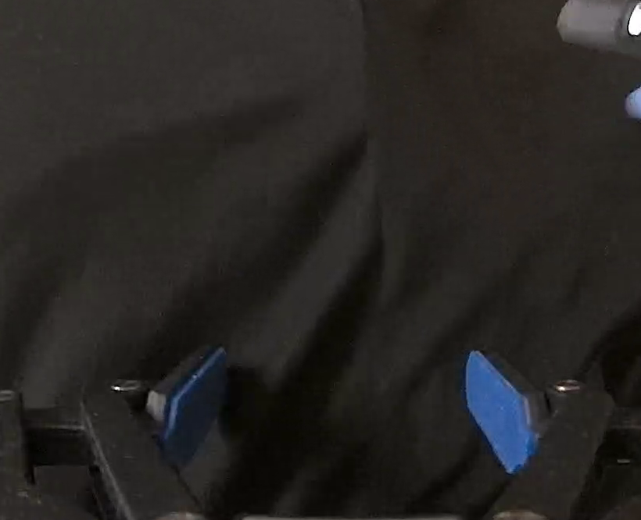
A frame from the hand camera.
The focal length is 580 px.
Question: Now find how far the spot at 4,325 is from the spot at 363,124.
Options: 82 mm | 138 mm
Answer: 138 mm

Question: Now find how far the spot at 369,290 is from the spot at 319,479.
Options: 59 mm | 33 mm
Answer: 59 mm

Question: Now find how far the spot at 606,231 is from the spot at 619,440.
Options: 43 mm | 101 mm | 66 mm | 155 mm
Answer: 155 mm

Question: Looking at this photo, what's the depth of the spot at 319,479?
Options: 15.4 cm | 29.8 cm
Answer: 15.4 cm

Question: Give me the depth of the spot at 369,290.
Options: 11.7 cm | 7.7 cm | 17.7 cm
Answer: 17.7 cm

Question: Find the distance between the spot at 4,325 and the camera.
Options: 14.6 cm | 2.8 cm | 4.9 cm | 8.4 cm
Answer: 14.6 cm

